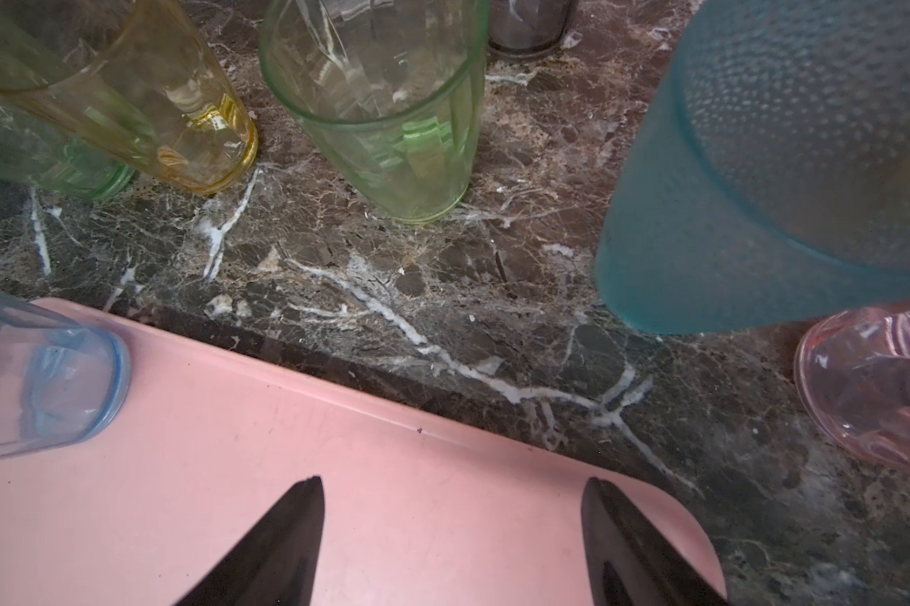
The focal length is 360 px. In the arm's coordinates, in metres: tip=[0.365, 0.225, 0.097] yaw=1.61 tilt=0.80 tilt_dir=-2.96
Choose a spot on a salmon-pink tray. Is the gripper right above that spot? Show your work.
Salmon-pink tray: at (99, 521)
Where the gripper would land: (470, 467)
Offset right in the image ≈ -0.188 m
Offset up in the image ≈ -0.025 m
Image right, in the arm's axes = (cos(yaw), sin(yaw)) = (cos(1.61), sin(1.61)) = (-0.039, 0.999)
Image up, in the arm's axes = (-sin(yaw), cos(yaw)) = (-0.999, -0.039)
Move = offset right × image right + offset up × image up = -0.188 × (-0.039, 0.999) + (-0.025) × (-0.999, -0.039) = (0.032, -0.187) m
New position = tip + move = (0.365, 0.225) + (0.032, -0.187) = (0.397, 0.038) m
Length of the move = √(0.032² + (-0.187)²) = 0.190 m
Lined up (within 0.02 m)? 0.190 ≥ 0.02, so no
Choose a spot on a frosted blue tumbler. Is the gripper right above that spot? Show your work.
Frosted blue tumbler: at (31, 373)
Where the gripper would land: (470, 467)
Offset right in the image ≈ -0.184 m
Offset up in the image ≈ 0.038 m
Image right, in the arm's axes = (cos(yaw), sin(yaw)) = (cos(1.61), sin(1.61)) = (-0.039, 0.999)
Image up, in the arm's axes = (-sin(yaw), cos(yaw)) = (-0.999, -0.039)
Move = offset right × image right + offset up × image up = -0.184 × (-0.039, 0.999) + 0.038 × (-0.999, -0.039) = (-0.031, -0.185) m
New position = tip + move = (0.365, 0.225) + (-0.031, -0.185) = (0.334, 0.040) m
Length of the move = √((-0.031)² + (-0.185)²) = 0.188 m
Lined up (within 0.02 m)? 0.188 ≥ 0.02, so no
